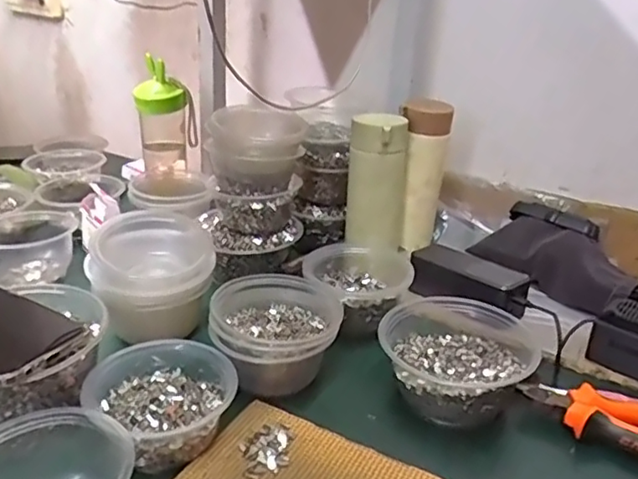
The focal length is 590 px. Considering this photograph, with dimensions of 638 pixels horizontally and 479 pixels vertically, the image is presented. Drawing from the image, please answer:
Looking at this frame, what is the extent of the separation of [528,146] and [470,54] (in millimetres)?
156

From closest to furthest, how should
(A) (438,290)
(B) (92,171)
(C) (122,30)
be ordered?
(A) (438,290) → (B) (92,171) → (C) (122,30)

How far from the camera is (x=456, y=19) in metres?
0.806

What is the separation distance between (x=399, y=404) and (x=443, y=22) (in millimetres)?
554

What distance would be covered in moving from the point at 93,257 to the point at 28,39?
924 millimetres

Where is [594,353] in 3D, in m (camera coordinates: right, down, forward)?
(0.269, 0.112, 0.578)

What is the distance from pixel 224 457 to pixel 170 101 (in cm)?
53.7

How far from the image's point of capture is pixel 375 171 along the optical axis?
26.07 inches

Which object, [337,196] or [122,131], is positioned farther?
[122,131]

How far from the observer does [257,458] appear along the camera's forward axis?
45.0 centimetres

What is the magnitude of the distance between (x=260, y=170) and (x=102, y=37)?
0.669 meters

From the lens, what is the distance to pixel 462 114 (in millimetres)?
892

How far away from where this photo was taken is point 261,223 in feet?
2.229

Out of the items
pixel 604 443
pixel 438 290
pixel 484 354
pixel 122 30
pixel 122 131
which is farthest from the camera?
pixel 122 131

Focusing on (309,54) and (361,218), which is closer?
(361,218)

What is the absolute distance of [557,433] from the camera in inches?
19.92

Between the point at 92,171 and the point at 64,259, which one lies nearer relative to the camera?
the point at 64,259

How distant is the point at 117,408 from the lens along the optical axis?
0.452 m

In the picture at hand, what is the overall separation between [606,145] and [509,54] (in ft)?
0.554

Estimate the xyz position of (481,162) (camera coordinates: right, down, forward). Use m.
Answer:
(0.257, -0.121, 0.933)

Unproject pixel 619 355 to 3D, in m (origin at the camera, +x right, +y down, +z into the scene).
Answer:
(0.287, 0.110, 0.563)

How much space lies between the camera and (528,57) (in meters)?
0.746

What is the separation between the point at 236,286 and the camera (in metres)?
0.565
